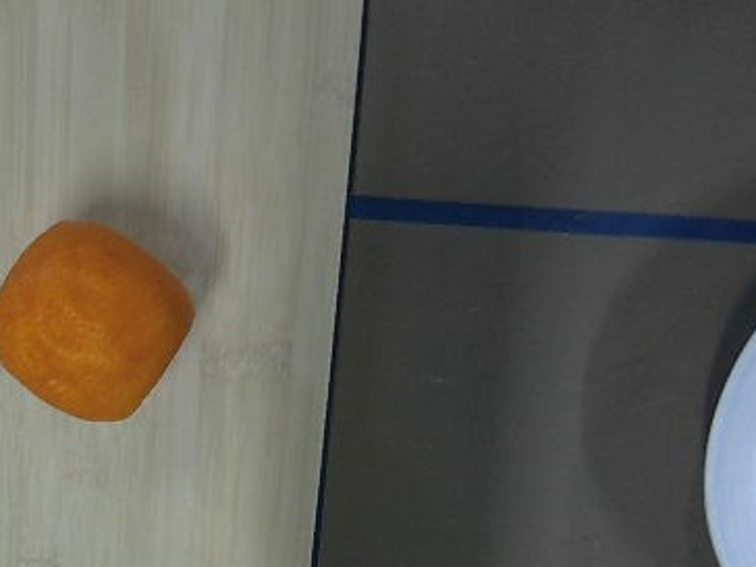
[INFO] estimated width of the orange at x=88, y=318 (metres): 0.063
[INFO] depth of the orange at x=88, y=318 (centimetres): 31.3
